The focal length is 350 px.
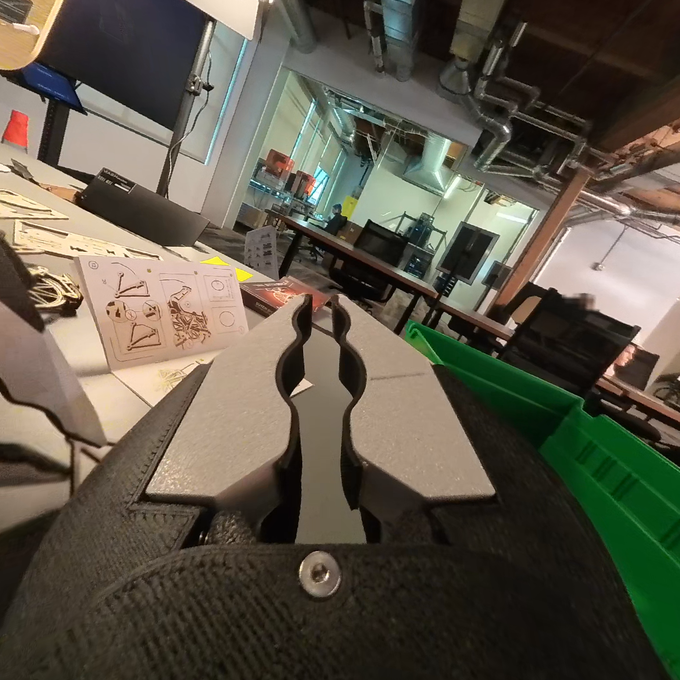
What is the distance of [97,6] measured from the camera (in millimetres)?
1424

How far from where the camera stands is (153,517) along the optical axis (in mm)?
61

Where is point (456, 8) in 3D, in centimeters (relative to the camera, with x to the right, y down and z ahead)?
(118.8, -342.4, 360.4)

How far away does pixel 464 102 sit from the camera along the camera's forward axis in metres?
4.364

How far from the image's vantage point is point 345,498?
0.234m

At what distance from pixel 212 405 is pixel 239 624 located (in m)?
0.046

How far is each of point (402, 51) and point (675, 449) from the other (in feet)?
17.646

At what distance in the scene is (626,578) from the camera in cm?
27.8

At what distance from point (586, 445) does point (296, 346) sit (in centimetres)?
37.0

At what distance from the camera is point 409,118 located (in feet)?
15.290

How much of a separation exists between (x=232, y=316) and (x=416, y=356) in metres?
0.302

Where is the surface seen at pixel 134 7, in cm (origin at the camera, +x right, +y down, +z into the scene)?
(-96.4, -155.9, 156.1)

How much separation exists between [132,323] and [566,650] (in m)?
0.292

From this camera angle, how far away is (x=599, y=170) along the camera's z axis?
4.256m

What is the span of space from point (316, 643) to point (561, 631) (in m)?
0.031

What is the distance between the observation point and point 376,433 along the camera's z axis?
0.253 ft

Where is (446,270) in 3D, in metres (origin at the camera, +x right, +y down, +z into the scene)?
(0.638, -0.423, 2.171)

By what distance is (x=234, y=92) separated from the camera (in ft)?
15.686
